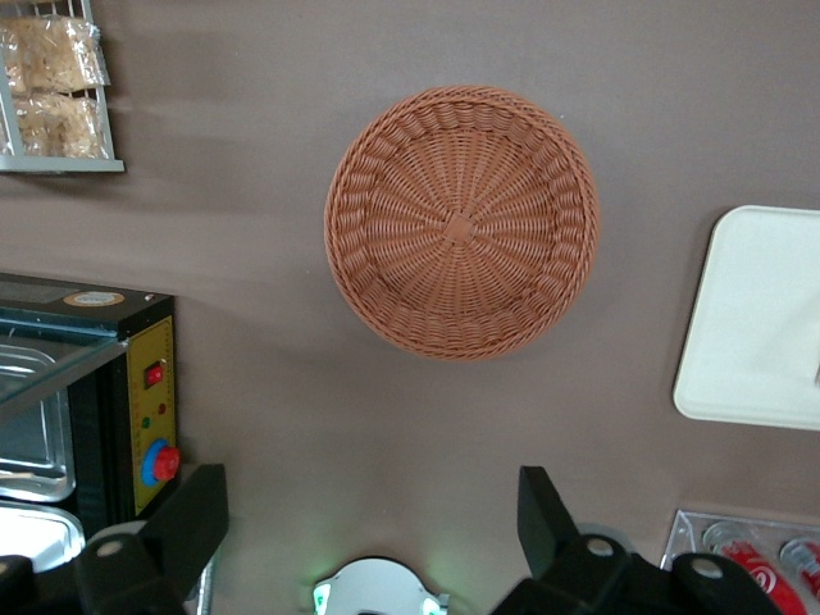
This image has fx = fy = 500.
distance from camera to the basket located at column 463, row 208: 56.7 cm
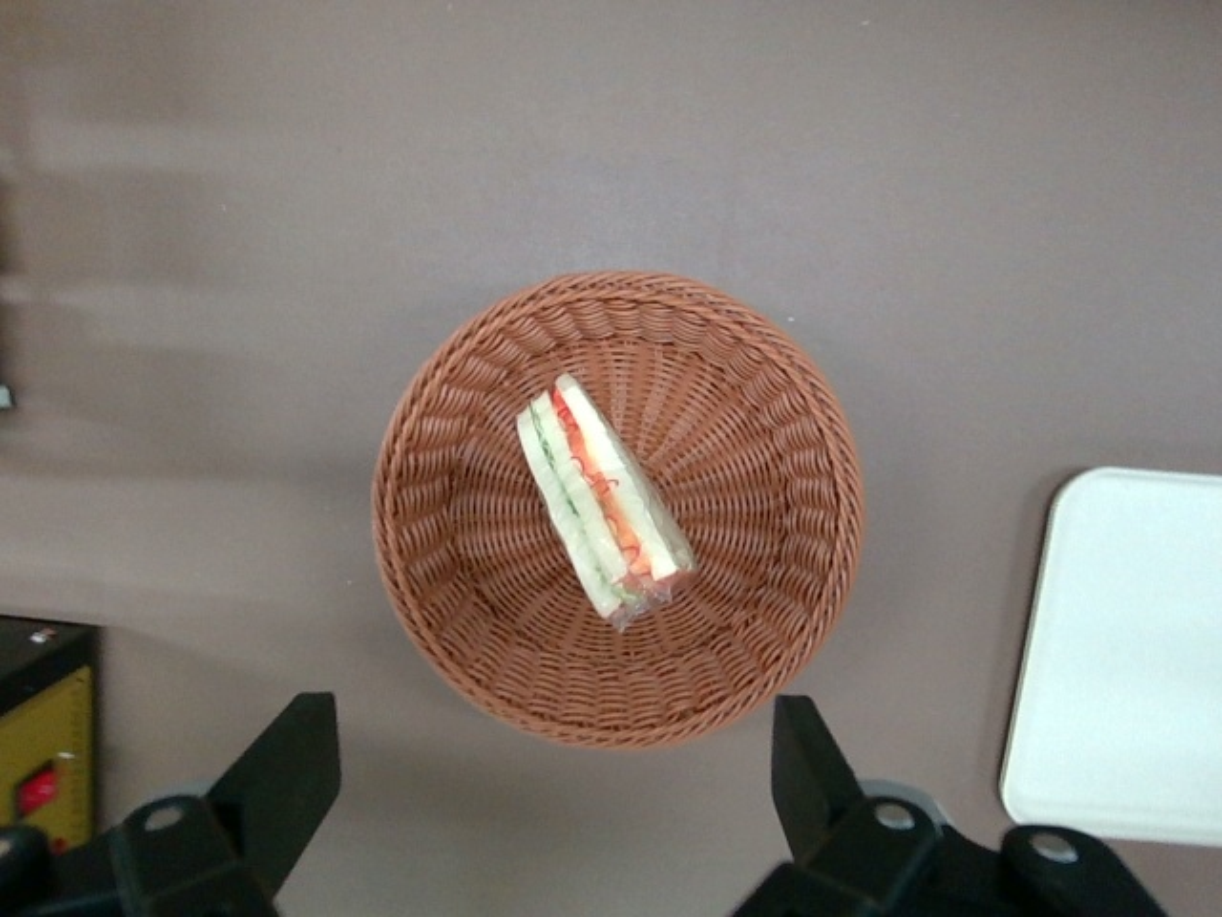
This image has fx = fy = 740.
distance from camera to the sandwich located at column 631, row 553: 37.8 cm
